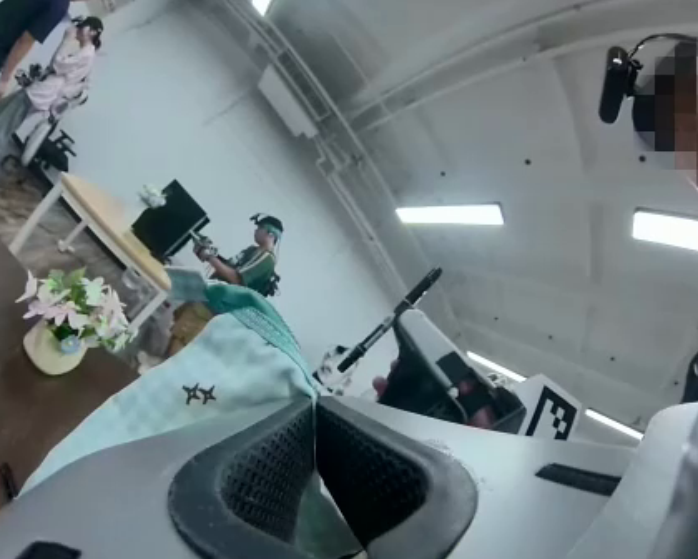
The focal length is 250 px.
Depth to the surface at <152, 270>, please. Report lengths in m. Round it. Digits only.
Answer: 1.21
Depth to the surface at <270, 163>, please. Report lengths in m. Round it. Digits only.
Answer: 3.13
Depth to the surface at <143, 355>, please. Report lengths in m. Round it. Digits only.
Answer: 1.60
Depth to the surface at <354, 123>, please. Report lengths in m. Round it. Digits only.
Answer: 3.17
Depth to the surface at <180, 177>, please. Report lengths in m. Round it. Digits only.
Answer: 2.55
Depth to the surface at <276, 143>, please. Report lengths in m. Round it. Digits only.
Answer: 3.12
